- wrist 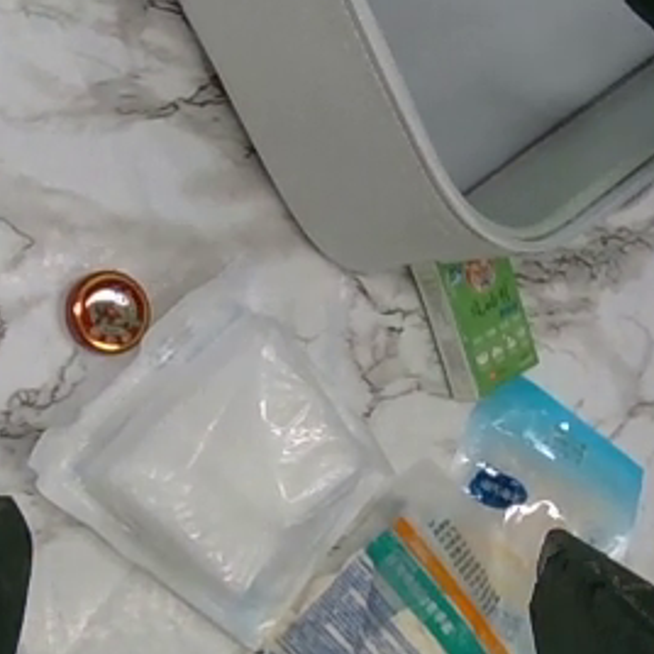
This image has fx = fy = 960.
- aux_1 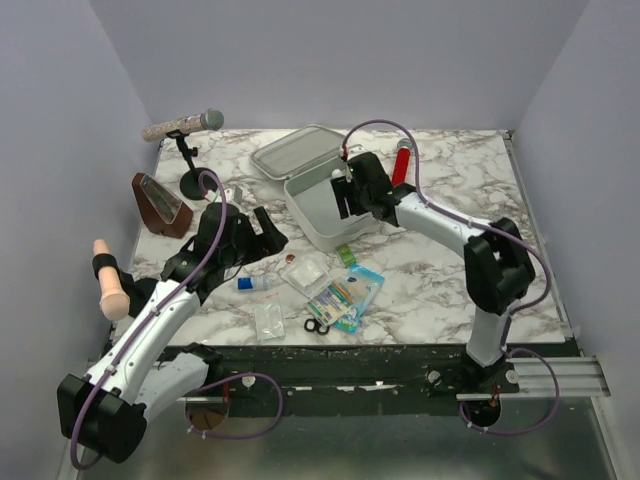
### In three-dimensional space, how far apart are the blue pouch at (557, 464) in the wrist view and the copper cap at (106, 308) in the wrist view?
20.0 cm

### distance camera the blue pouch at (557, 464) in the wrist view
39.6 cm

